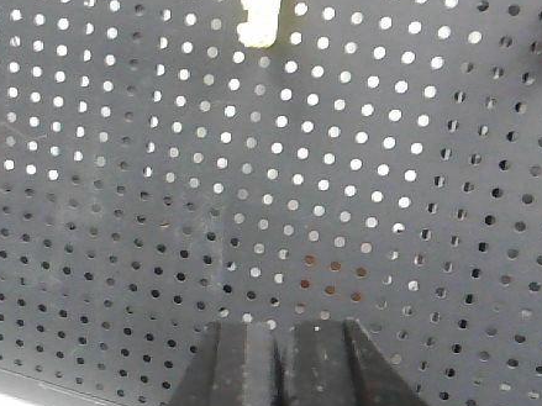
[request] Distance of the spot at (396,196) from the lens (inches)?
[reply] Approx. 14.0 inches
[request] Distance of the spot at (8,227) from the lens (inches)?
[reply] Approx. 16.8 inches
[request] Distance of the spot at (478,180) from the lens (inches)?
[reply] Approx. 13.5 inches
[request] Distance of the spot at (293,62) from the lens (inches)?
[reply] Approx. 13.9 inches
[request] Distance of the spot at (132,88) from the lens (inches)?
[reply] Approx. 15.1 inches
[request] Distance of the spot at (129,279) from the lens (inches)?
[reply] Approx. 16.2 inches
